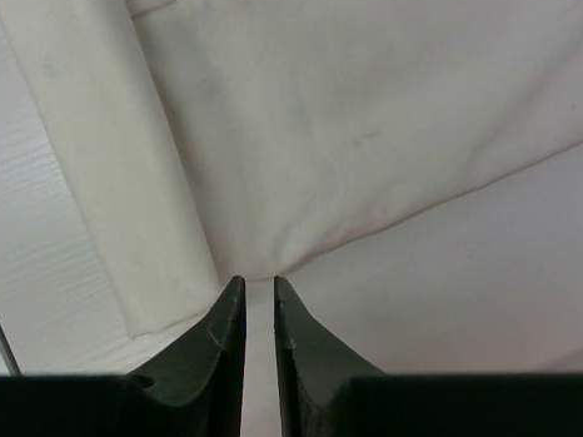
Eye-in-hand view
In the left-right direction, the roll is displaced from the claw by 7.4 cm to the left.
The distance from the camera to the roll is 23.6 cm.
